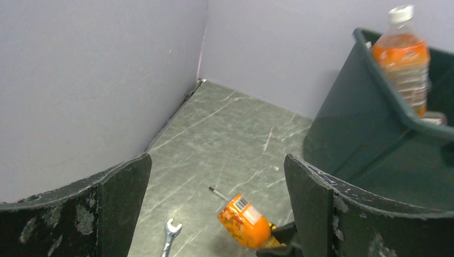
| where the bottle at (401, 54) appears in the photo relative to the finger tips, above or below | above |
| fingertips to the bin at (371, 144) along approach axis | 5 inches |
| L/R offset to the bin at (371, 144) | right: 9 inches |
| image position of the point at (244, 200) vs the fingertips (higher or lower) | lower |
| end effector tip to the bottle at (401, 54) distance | 15 inches |
